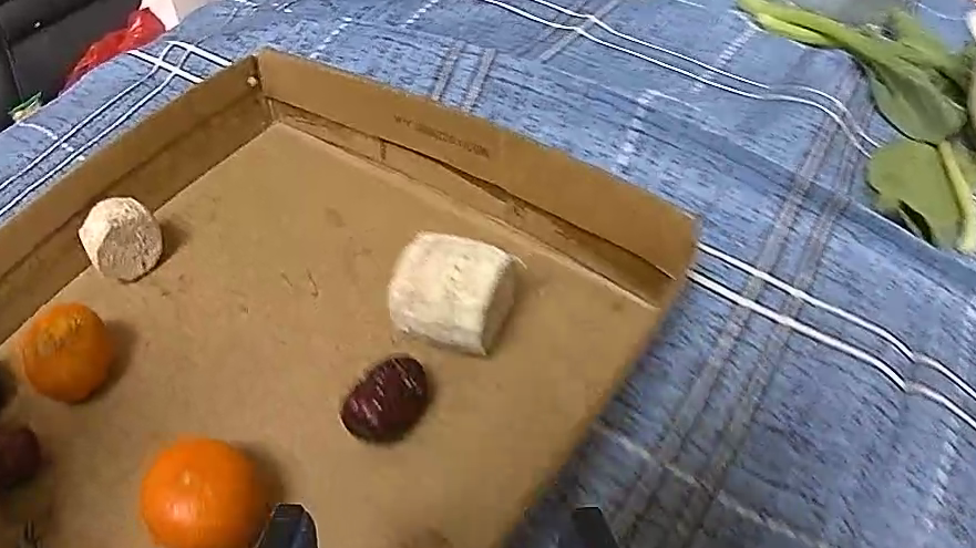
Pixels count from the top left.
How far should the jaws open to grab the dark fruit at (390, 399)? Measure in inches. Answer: Close to 0.8 in.
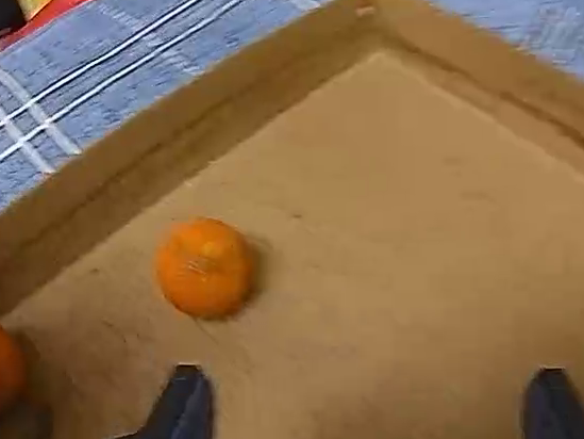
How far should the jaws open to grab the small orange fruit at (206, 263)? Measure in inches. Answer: Close to 1.3 in.
